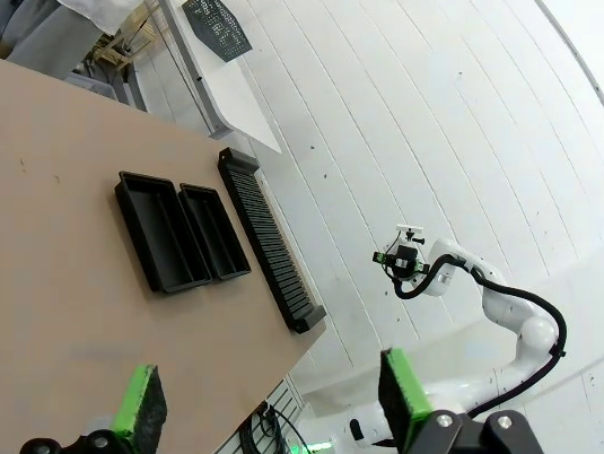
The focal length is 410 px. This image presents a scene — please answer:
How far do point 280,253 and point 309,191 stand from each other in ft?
3.897

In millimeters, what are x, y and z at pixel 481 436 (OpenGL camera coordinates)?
(49, -55, -92)

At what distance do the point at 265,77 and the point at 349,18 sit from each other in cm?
61.1

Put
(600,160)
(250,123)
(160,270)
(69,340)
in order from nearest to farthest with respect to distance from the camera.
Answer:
(69,340) → (160,270) → (250,123) → (600,160)

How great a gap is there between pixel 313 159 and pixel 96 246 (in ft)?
5.889

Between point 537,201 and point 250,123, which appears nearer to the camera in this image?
point 250,123

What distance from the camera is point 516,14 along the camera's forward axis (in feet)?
6.222

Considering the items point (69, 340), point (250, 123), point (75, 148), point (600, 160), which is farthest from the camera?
point (600, 160)

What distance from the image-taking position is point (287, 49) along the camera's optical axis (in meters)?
2.269

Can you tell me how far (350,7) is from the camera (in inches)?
85.87

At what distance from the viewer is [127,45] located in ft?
8.267

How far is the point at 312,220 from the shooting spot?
7.145ft

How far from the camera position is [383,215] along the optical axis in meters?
2.073

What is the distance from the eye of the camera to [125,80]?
8.340 feet

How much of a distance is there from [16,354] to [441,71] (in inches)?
87.97

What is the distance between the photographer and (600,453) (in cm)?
159.9

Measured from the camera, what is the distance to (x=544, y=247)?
1.823 metres

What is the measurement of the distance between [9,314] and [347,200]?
190.4cm

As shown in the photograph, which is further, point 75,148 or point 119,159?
point 119,159

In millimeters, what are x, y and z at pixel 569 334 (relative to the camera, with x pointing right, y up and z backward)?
(1367, -534, -1716)

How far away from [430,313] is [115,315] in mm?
1800

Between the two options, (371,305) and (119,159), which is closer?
(119,159)

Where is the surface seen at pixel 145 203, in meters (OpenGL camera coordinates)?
(-0.248, 0.038, -0.615)
